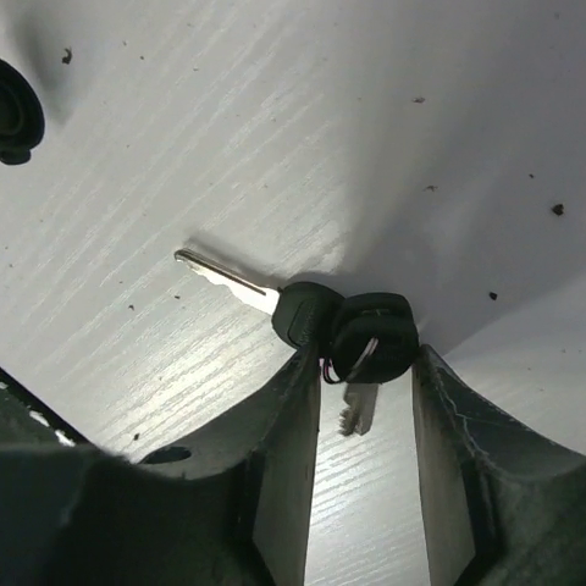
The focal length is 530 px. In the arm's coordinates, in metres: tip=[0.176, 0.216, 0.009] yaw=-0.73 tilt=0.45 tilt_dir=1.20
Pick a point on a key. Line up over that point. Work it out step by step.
Key: at (299, 305)
Where the gripper would land: (365, 354)
Gap right in the image ≈ -0.018 m
Gap up in the image ≈ 0.013 m
Image right, in the arm's axes = (cos(yaw), sin(yaw)) = (cos(-0.73), sin(-0.73)) = (0.745, -0.667)
Image up, in the arm's axes = (-sin(yaw), cos(yaw)) = (0.667, 0.745)
Move = gap right * image right + gap up * image up = -0.018 * (0.745, -0.667) + 0.013 * (0.667, 0.745) = (-0.005, 0.022) m
New position = tip + move = (0.176, 0.216) + (-0.005, 0.022) = (0.171, 0.238) m
Distance to move = sqrt((-0.005)^2 + 0.022^2) = 0.023 m
Lined up to begin with (within 0.02 m)? 0.023 >= 0.02, so no
